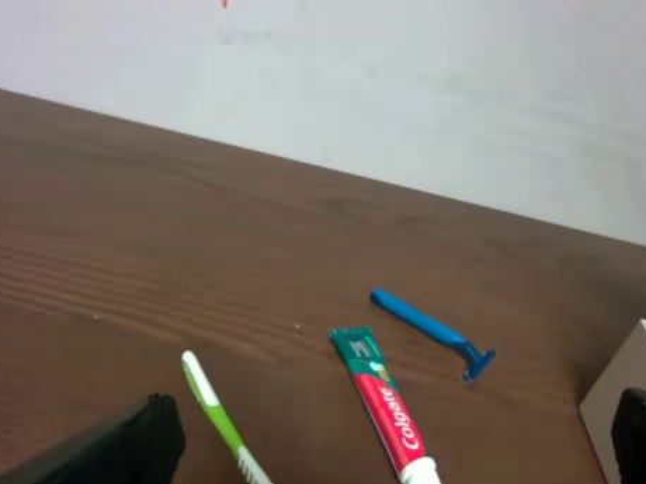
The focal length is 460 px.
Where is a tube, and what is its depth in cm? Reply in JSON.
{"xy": [353, 338], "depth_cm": 33.5}
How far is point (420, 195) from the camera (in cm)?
60.9
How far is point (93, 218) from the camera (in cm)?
39.9
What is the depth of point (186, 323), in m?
0.324
